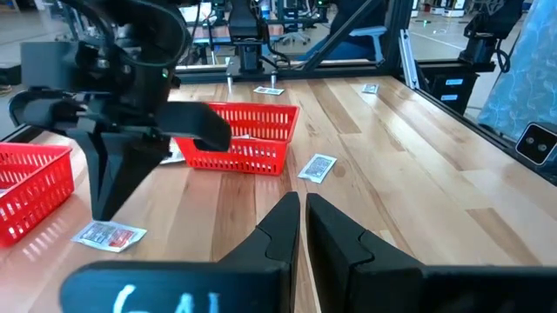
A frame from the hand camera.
Compared with the white packet seen at (109, 236), is the basket seen at (262, 121) on the right or the left in the picture?
right
With the basket seen at (262, 121) as the fixed target, is the white packet seen at (109, 236) moved down or up in the image?
up
To get the white packet seen at (109, 236) over to the basket seen at (262, 121), would it have to move closer to the camera or farther from the camera?
farther
